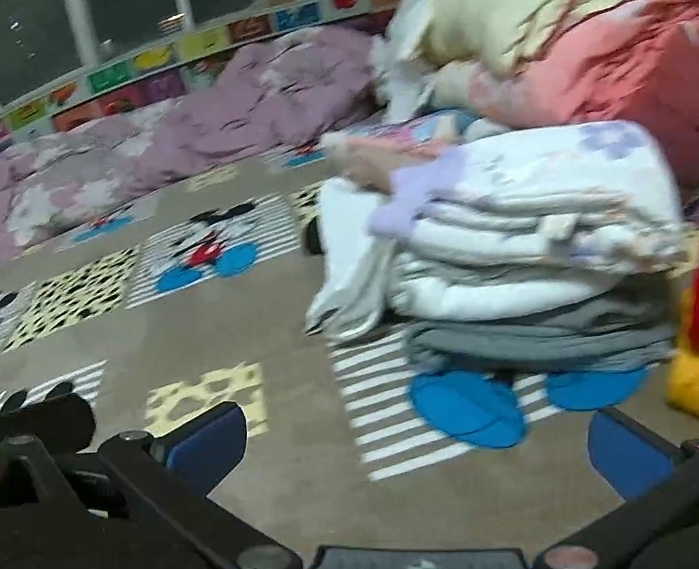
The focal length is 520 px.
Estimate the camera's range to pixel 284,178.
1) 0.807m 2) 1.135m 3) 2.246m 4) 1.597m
2
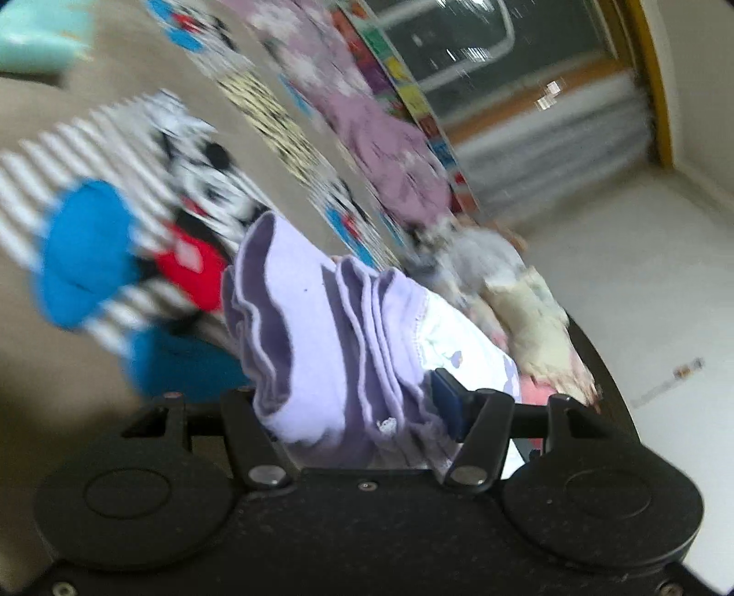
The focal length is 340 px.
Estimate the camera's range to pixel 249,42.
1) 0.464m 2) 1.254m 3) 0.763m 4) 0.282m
3
